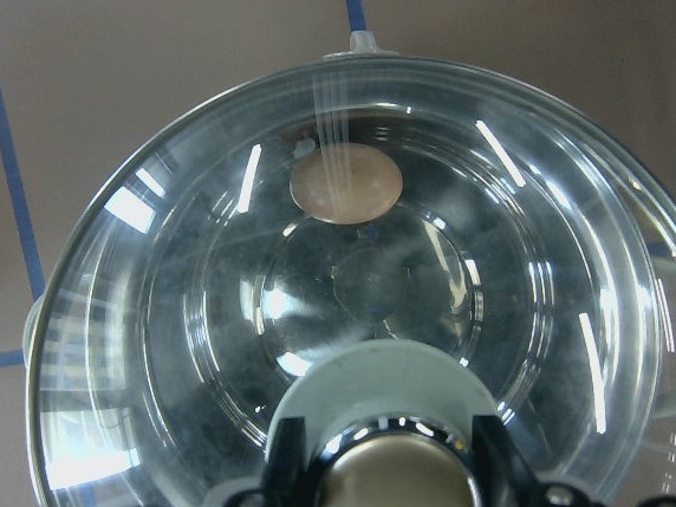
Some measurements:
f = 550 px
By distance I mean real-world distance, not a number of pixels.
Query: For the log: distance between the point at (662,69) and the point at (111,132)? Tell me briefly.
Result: roughly 350 mm
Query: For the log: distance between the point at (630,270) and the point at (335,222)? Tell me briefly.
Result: roughly 143 mm
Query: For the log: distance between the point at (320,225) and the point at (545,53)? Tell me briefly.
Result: roughly 180 mm
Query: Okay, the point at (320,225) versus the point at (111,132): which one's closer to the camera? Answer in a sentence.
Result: The nearer one is the point at (320,225).
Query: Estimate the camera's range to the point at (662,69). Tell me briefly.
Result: Depth: 331 mm.
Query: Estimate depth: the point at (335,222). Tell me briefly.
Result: 290 mm, roughly.
